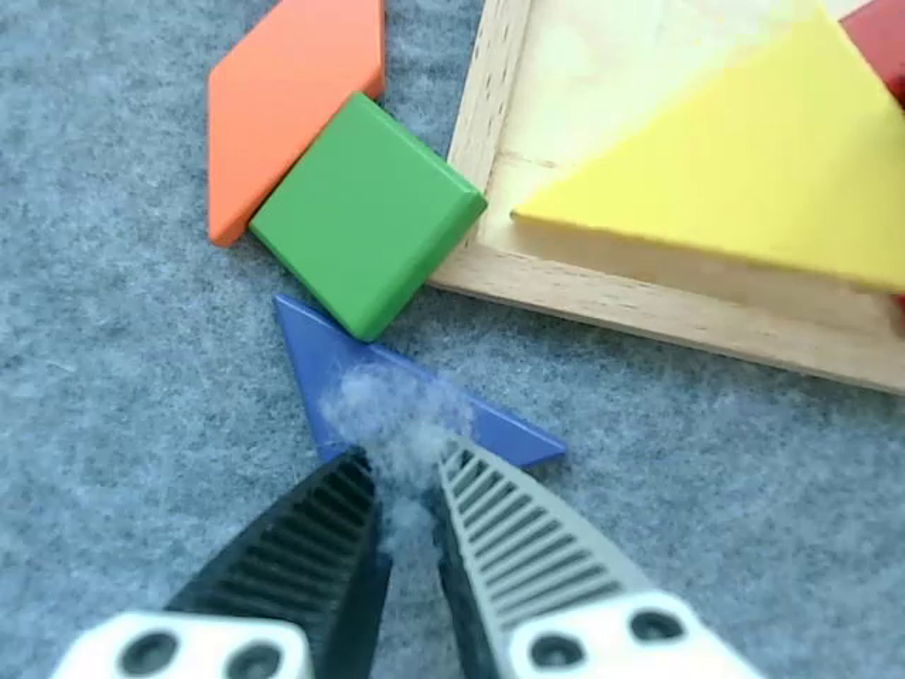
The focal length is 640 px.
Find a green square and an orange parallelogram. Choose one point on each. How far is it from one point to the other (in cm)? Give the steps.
Green square: pixel (369, 211), depth: about 11.9 cm
Orange parallelogram: pixel (313, 53), depth: about 12.7 cm
Offset across the image: about 3.5 cm
Depth offset = 12.7 - 11.9 = 0.8 cm
Straight-line distance = sqrt(offset across the image^2 + depth offset^2) = sqrt(3.5^2 + 0.8^2) = 3.6 cm
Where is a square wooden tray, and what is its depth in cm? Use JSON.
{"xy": [552, 81], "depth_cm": 13.2}
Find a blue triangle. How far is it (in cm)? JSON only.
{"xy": [321, 347], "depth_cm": 12.4}
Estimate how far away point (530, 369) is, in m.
0.130
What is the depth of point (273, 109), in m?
0.127
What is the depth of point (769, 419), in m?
0.128
